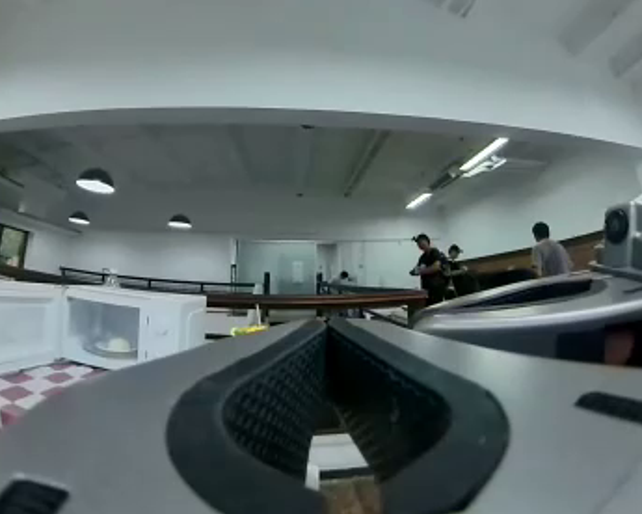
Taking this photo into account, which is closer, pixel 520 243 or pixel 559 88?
pixel 559 88

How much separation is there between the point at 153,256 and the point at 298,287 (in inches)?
126.45

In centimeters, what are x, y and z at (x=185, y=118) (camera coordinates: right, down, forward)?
(-94.7, -90.6, 163.9)

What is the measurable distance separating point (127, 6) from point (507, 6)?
3.583 metres

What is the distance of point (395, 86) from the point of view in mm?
1680

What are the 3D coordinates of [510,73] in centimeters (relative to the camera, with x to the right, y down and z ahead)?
(168.6, -147.4, 180.2)

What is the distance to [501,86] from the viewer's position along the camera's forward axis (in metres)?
1.777

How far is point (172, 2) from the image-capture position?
1.536m

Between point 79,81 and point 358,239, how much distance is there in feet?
17.634

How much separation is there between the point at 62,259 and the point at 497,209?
921.2 centimetres

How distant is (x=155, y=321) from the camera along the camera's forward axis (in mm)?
755

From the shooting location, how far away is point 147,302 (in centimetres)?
78.0

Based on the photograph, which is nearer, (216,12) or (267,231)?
(216,12)

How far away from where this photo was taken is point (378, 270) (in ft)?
19.658

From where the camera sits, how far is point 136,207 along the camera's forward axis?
5489 millimetres

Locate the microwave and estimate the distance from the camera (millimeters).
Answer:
(73, 328), 801 millimeters

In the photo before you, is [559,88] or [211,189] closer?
[559,88]

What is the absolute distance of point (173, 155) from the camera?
441.5 centimetres
